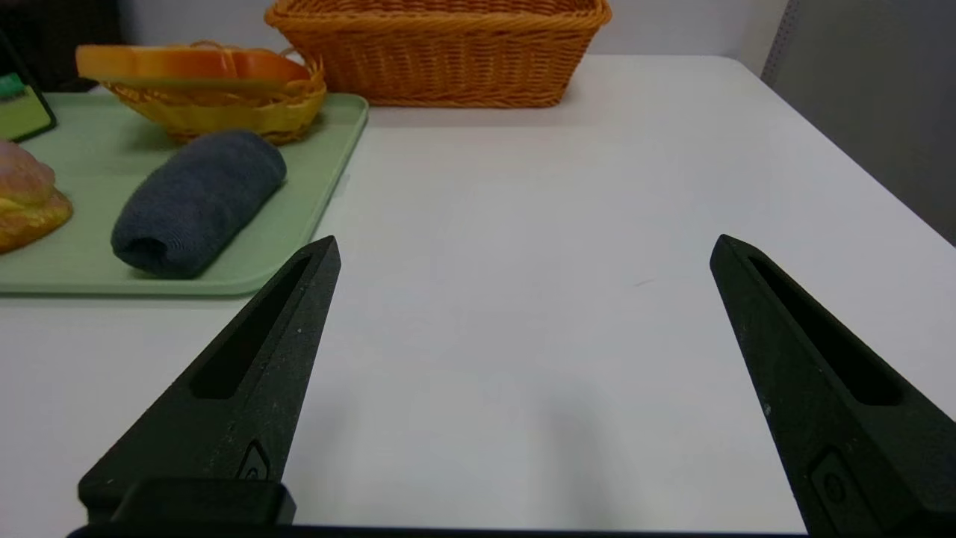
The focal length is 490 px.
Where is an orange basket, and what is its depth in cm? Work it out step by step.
Pixel: (448, 53)
Edge pixels: (298, 54), (584, 54)
Apparent size = 584 - 298 = 286 px
Physical size ≈ 24.6 cm
Distance = focal length × physical size / apparent size = 490 × 24.6 / 286 = 42.1 cm
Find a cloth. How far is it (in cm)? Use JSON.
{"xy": [198, 201], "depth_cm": 26.3}
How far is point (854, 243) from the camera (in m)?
0.30
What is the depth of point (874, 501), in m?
0.06
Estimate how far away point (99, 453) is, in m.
0.20
